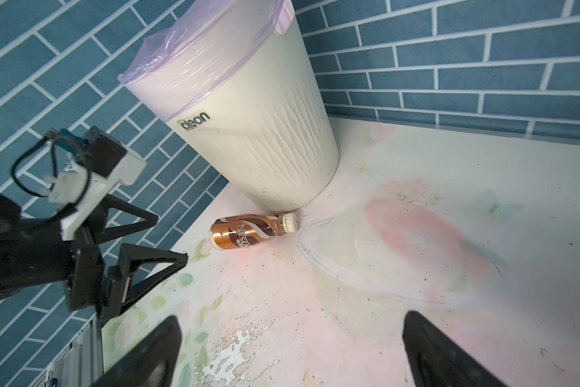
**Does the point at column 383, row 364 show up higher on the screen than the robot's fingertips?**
No.

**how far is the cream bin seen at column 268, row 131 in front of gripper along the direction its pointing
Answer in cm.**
Approx. 26.4 cm.

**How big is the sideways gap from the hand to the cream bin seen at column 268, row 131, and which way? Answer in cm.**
Just about 2.6 cm to the left.

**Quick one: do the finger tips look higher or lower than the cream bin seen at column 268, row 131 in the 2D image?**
In the 2D image, the finger tips appear lower than the cream bin seen at column 268, row 131.

